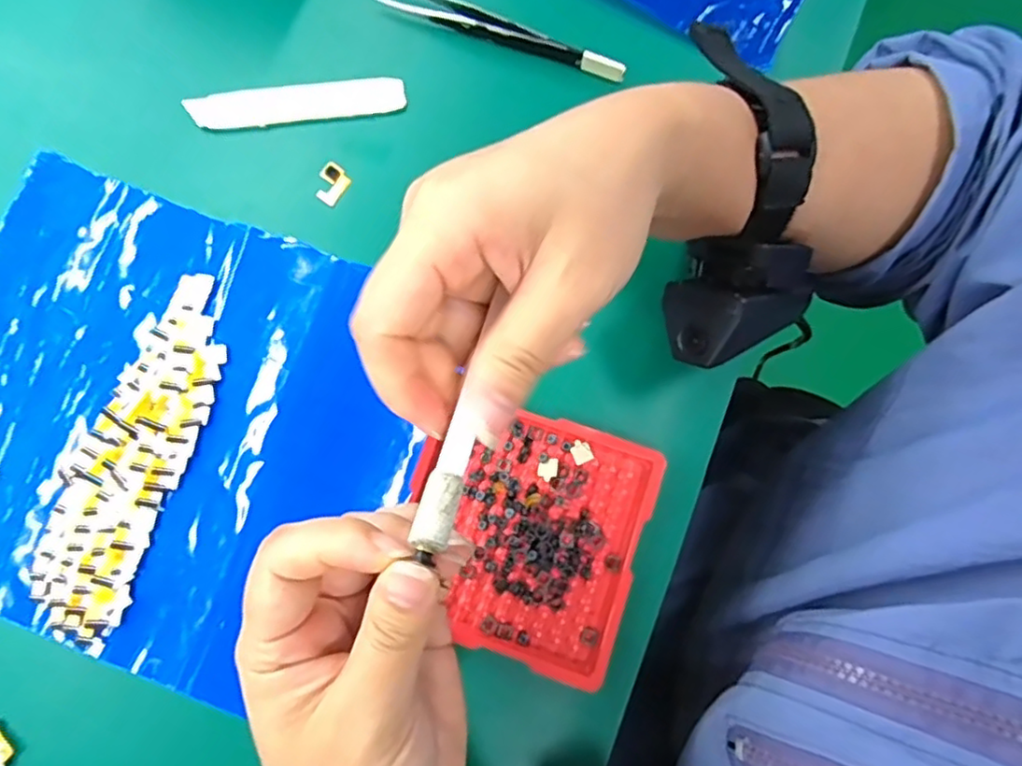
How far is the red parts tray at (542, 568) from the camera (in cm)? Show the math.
Endpoints: (579, 424), (510, 657)
True span ≈ 10.4 cm
Apparent span = √((579 - 510)² + (657 - 424)²) = 243 px
Focal length ≈ 630 px
Distance = focal length × true span / apparent span = 630 × 10.4 / 243 = 27.0 cm
